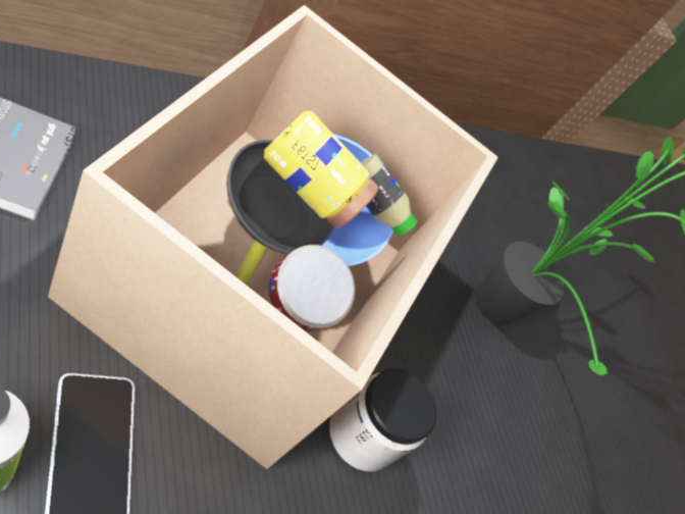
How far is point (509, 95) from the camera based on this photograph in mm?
2015

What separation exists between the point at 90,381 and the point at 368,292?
1.276 feet

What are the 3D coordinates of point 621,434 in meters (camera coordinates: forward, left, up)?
(1.040, -0.397, -0.254)

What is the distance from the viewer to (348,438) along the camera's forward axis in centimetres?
78.9

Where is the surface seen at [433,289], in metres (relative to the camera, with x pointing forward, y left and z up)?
(1.028, -0.130, -0.046)

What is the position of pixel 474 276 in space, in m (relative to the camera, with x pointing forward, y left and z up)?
(1.081, -0.197, -0.030)

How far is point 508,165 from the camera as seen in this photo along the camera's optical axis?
1.28 metres

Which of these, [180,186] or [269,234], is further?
[180,186]

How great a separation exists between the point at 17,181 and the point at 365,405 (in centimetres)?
46.1

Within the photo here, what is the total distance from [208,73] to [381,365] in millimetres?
1664

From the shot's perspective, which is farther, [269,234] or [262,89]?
[262,89]

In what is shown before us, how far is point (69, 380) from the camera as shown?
71.2cm

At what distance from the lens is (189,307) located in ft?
2.13

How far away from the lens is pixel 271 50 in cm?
83.5

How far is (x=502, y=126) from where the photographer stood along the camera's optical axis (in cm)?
213.4

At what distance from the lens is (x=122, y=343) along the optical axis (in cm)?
74.5

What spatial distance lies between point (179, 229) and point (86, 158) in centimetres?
14.7

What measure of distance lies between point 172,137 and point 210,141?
15.5 cm

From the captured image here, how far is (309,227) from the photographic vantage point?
80.5 cm

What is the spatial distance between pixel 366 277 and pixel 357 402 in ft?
0.79
